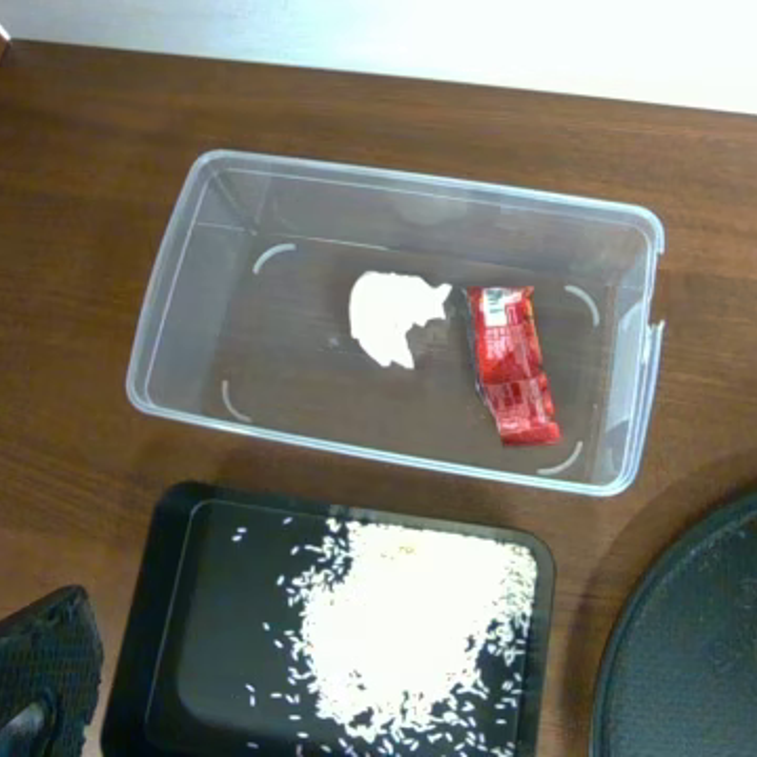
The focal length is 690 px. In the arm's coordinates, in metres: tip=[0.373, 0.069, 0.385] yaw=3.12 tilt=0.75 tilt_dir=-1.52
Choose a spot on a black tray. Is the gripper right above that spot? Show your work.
Black tray: pixel (207, 591)
Spot straight below the gripper: (467, 590)
Gap right in the image ≈ -0.183 m
Gap up in the image ≈ -0.004 m
Image right, in the arm's axes = (cos(yaw), sin(yaw)) = (cos(3.12), sin(3.12)) = (-1.000, 0.022)
Image up, in the arm's axes = (-sin(yaw), cos(yaw)) = (-0.022, -1.000)
Move = gap right * image right + gap up * image up = -0.183 * (-1.000, 0.022) + (-0.004) * (-0.022, -1.000) = (0.183, 0.000) m
Target = tip + move = (0.373, 0.069) + (0.183, 0.000) = (0.556, 0.069) m
Distance to move = sqrt(0.183^2 + 0.000^2) = 0.183 m
Lined up (within 0.02 m)? 0.183 >= 0.02, so no
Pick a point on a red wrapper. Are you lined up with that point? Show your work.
Red wrapper: pixel (509, 371)
Spot straight below the gripper: (467, 590)
Gap right in the image ≈ 0.032 m
Gap up in the image ≈ 0.154 m
Image right, in the arm's axes = (cos(yaw), sin(yaw)) = (cos(3.12), sin(3.12)) = (-1.000, 0.022)
Image up, in the arm's axes = (-sin(yaw), cos(yaw)) = (-0.022, -1.000)
Move = gap right * image right + gap up * image up = 0.032 * (-1.000, 0.022) + 0.154 * (-0.022, -1.000) = (-0.035, -0.153) m
Target = tip + move = (0.373, 0.069) + (-0.035, -0.153) = (0.338, -0.084) m
Distance to move = sqrt((-0.035)^2 + (-0.153)^2) = 0.157 m
Lined up (within 0.02 m)? 0.157 >= 0.02, so no
